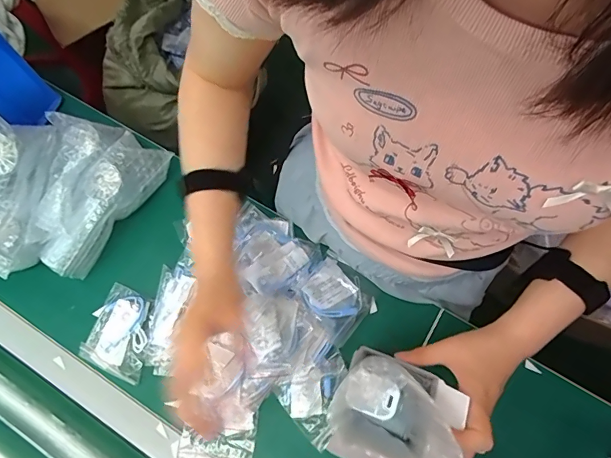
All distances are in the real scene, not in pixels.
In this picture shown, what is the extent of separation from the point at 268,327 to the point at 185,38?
87.7cm

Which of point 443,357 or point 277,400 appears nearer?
point 443,357

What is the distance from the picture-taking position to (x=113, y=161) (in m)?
0.544

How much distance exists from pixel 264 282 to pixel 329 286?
0.082 m

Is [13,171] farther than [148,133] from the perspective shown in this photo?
No

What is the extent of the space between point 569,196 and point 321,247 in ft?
1.158

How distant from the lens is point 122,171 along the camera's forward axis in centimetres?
54.9

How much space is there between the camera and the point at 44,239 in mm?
533

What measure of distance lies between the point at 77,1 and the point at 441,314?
123.2 centimetres

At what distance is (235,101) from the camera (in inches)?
16.59

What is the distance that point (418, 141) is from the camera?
25.5 cm

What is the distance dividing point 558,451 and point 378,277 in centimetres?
31.4

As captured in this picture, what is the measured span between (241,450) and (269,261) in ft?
0.744

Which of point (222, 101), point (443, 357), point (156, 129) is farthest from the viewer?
point (156, 129)

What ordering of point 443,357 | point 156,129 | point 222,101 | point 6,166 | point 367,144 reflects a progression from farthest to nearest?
point 156,129 > point 6,166 > point 222,101 > point 443,357 > point 367,144

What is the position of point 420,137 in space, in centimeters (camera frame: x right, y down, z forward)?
(7.0, -5.5, 25.3)

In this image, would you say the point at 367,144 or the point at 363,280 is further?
the point at 363,280

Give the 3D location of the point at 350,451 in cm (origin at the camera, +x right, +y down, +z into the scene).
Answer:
(3.1, 15.2, 28.5)

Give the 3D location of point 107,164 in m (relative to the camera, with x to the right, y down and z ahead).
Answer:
(-0.259, -0.085, 0.547)

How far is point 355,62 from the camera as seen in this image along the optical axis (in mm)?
234

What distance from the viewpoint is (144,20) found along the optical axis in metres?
0.957

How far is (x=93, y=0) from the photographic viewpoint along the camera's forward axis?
116.4 centimetres

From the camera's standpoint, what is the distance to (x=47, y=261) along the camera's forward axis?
0.525 meters
